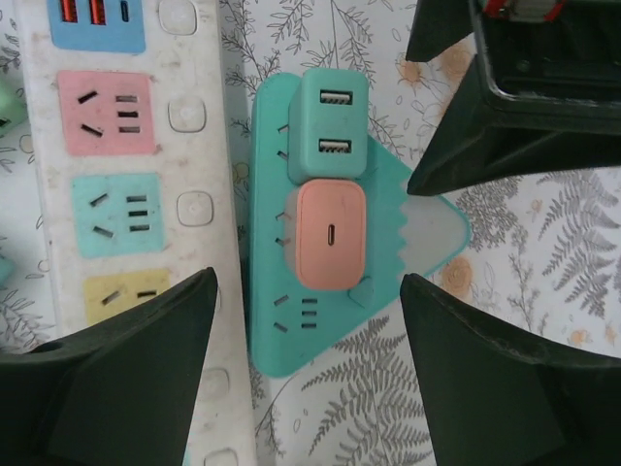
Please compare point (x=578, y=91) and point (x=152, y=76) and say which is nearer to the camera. Point (x=578, y=91).
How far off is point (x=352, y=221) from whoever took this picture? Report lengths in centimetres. 14.9cm.
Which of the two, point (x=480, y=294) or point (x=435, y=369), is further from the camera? Point (x=480, y=294).
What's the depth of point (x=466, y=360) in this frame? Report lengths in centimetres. 8.7cm.
